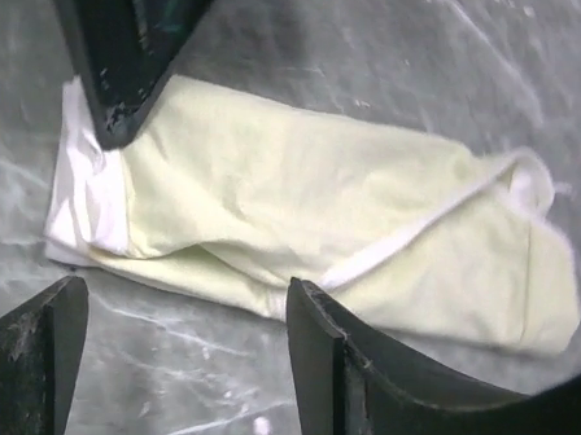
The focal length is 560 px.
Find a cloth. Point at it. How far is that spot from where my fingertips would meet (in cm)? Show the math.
Where the fingertips would meet: at (186, 294), depth ≈ 14.9 cm
Cloth: at (261, 193), depth ≈ 21.8 cm
Forward = object depth − fingertip depth = 21.8 − 14.9 = 6.9 cm
Right of the fingertips ≈ 2.6 cm
Down from the fingertips ≈ -3.0 cm
Distance = √(forward² + right² + down²) = √(6.9² + 2.6² + (-3.0)²) = 8.0 cm
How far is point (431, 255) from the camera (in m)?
0.240
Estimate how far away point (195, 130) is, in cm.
21.8
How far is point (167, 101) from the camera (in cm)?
21.9
